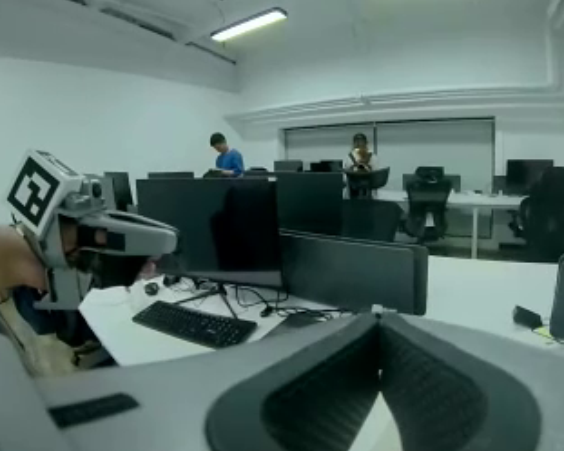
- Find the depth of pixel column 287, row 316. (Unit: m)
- Roughly 0.964 m from the viewpoint.
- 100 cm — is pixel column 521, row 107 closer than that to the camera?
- nope
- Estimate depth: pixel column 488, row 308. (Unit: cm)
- Around 75.7 cm.
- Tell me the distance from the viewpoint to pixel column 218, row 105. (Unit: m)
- Somewhere near 4.970 m.
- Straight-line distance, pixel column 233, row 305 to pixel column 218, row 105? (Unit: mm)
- Roughly 4728 mm.
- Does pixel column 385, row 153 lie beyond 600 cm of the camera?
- nope
